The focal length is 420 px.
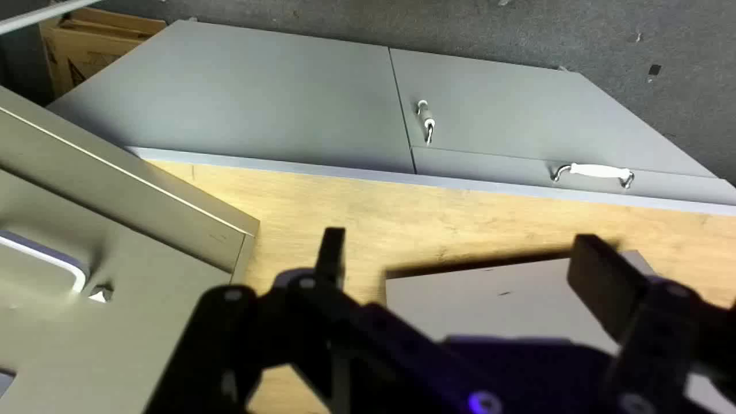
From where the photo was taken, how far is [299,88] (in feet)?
2.943

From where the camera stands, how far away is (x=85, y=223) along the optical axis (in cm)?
46.2

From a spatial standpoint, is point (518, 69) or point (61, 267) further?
point (518, 69)

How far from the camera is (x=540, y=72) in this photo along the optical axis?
133.1 cm

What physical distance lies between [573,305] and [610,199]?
189 mm

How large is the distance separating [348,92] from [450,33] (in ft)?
2.042

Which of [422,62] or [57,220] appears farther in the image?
[422,62]

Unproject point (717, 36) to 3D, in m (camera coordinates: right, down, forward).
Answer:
(1.157, -0.576, 1.415)

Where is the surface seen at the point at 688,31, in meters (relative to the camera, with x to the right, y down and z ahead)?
(1.051, -0.588, 1.402)

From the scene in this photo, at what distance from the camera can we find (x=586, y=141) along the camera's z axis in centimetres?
88.0

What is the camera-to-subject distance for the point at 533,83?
3.981ft

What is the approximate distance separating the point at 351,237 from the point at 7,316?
1.369 feet

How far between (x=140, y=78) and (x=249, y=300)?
0.864 metres

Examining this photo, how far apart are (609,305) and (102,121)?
730 millimetres

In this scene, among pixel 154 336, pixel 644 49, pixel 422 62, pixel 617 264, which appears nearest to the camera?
pixel 617 264

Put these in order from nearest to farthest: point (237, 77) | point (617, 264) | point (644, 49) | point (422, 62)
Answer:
point (617, 264), point (237, 77), point (422, 62), point (644, 49)

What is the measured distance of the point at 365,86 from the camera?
974 millimetres

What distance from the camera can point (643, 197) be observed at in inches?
26.14

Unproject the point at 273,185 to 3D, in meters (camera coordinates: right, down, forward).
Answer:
(-0.141, -0.033, 0.609)

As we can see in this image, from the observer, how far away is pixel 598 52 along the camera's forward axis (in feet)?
4.684

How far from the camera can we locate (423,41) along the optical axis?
54.06 inches

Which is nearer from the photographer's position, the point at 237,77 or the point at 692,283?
the point at 692,283
